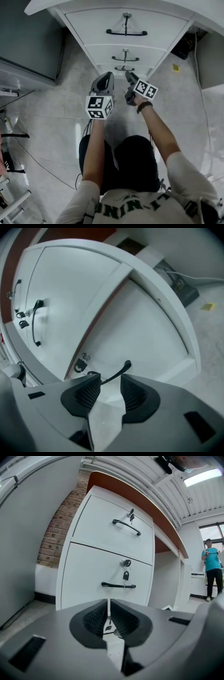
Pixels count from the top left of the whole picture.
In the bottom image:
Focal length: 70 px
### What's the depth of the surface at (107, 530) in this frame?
167 mm

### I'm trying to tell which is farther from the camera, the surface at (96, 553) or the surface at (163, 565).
The surface at (163, 565)

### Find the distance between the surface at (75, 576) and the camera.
134 mm

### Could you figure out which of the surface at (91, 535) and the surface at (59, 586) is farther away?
The surface at (91, 535)

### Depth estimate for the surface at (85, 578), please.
144 mm

